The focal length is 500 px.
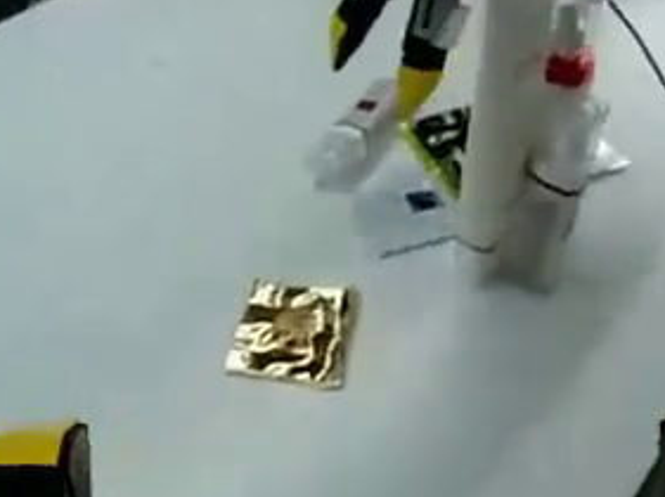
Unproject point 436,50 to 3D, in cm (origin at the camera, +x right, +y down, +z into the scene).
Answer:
(7.0, -13.3, 31.6)

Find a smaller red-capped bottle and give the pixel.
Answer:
(557, 171)

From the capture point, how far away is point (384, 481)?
0.217 m

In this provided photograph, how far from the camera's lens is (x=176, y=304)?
0.297m

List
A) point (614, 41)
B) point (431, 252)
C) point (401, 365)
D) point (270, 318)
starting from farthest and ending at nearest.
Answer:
point (614, 41) → point (431, 252) → point (270, 318) → point (401, 365)

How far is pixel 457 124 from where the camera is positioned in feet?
1.314

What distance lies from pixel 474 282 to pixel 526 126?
10.7 centimetres

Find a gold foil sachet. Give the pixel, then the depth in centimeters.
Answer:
[292,334], 27.6 centimeters

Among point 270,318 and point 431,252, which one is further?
point 431,252

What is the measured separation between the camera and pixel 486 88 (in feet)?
0.639

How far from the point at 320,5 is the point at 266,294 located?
473 mm

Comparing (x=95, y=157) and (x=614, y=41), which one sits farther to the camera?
(x=614, y=41)

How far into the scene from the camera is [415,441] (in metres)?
0.230

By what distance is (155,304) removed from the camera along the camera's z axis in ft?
0.977

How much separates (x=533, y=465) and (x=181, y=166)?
1.081 feet

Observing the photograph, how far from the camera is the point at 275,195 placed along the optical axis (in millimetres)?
357

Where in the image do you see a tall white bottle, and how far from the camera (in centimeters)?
(509, 105), 20.0 centimeters

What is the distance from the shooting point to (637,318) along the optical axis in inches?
10.27

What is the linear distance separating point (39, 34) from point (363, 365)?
2.564 feet

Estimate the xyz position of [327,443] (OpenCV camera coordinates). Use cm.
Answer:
(-0.3, 9.6, 23.4)
